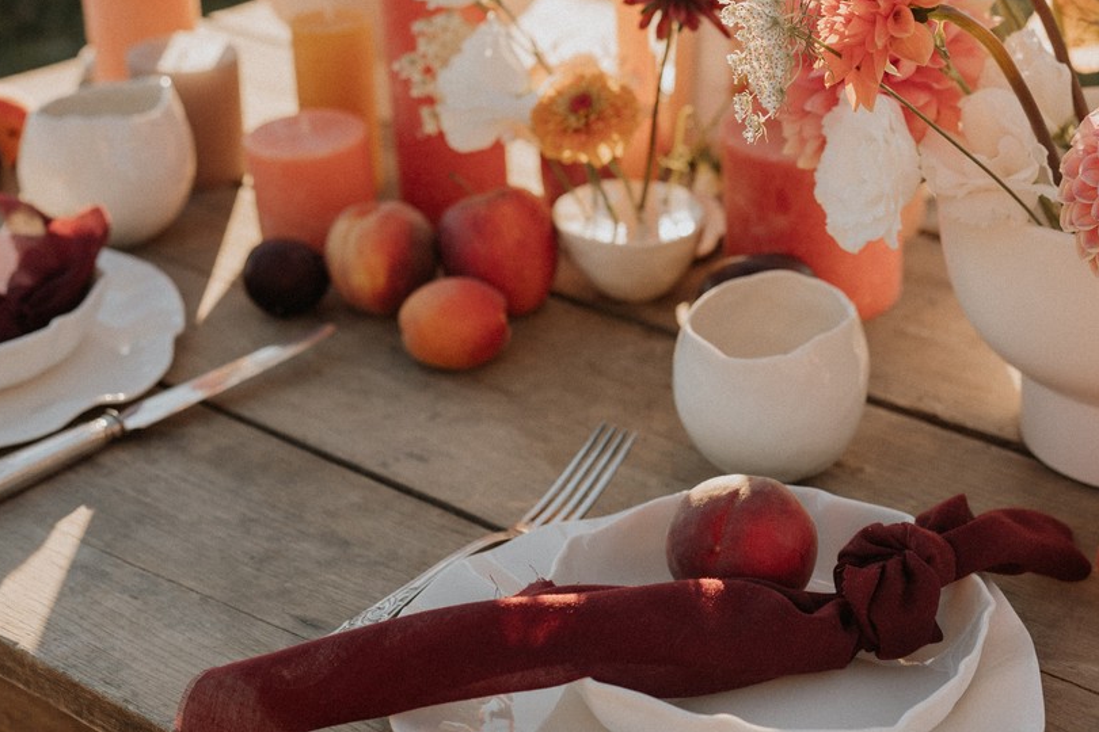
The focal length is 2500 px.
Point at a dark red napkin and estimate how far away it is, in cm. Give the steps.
Location: (630, 635)
Endpoints: (174, 724), (1077, 553)
Size in the image = √((1077 − 174)² + (724 − 553)²) = 919 px
Real size ≈ 37.3 cm
Distance = focal length × real size / size in the image = 2500 × 37.3 / 919 = 101.5 cm
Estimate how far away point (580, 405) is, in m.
1.308
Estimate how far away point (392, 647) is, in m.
1.000
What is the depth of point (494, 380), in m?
1.334
